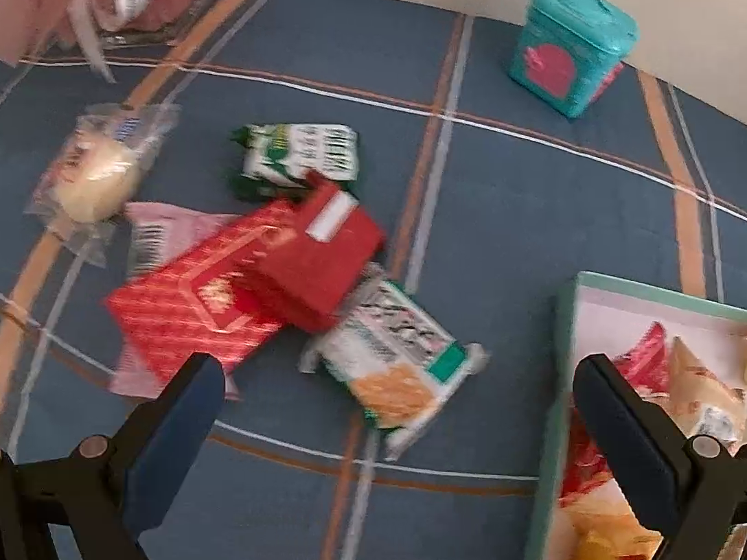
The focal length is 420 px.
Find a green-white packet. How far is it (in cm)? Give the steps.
Position in the image: (296, 158)
Edge pixels: (243, 161), (358, 160)
Size in pixels = √((358 - 243)² + (161 - 160)²) = 115 px
Actual size ≈ 6.6 cm
Distance = focal length · actual size / size in pixels = 420 · 6.6 / 115 = 24.1 cm
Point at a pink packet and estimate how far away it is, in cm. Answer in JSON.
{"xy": [165, 233], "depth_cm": 18.9}
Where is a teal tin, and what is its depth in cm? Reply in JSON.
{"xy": [577, 48], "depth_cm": 26.1}
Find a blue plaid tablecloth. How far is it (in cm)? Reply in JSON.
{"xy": [536, 206], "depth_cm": 26.1}
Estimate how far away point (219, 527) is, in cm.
15.3
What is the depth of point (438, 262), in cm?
23.5
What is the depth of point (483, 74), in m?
0.32
